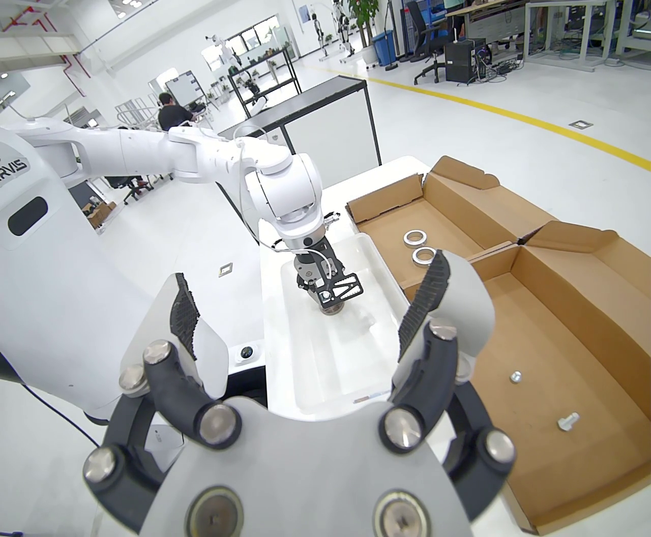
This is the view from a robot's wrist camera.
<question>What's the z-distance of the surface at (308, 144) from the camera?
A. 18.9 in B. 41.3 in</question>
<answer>B.</answer>
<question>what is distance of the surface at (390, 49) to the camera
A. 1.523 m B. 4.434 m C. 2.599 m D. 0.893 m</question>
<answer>B.</answer>
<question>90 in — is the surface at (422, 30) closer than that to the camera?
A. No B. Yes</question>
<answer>A.</answer>
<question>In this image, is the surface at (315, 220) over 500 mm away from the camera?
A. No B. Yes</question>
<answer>A.</answer>
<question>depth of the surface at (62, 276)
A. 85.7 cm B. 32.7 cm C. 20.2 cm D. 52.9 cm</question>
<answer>B.</answer>
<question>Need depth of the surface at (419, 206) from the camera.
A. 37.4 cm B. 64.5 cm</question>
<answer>B.</answer>
